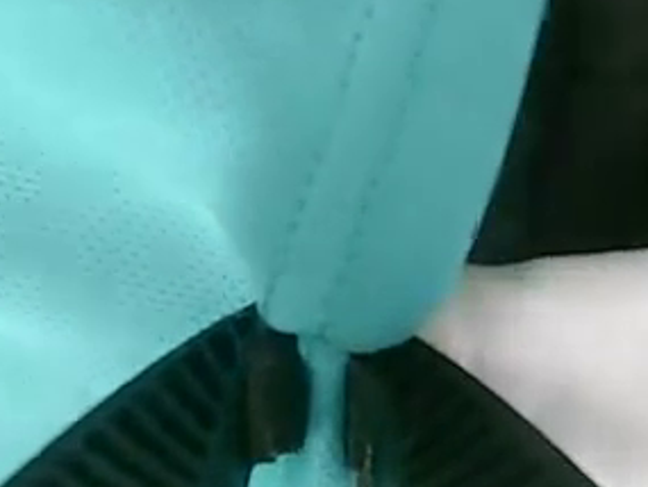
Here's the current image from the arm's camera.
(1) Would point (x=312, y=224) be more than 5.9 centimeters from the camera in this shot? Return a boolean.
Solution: true
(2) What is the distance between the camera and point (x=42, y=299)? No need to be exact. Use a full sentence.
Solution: Point (x=42, y=299) sits 14 centimeters from the camera.
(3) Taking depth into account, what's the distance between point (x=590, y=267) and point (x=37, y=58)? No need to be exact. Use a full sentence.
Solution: The actual distance between point (x=590, y=267) and point (x=37, y=58) is close to 7 centimeters.
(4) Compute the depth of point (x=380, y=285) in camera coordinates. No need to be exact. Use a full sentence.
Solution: Point (x=380, y=285) has a depth from the camera of 12 centimeters.
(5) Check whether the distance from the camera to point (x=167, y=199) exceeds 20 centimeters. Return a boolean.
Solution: false
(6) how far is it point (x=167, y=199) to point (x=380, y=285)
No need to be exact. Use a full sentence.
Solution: The distance of point (x=167, y=199) from point (x=380, y=285) is about 3 centimeters.
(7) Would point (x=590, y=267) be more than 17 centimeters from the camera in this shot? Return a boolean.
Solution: false
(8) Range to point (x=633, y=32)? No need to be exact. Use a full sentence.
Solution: Measured from the camera, point (x=633, y=32) is 12 centimeters away.
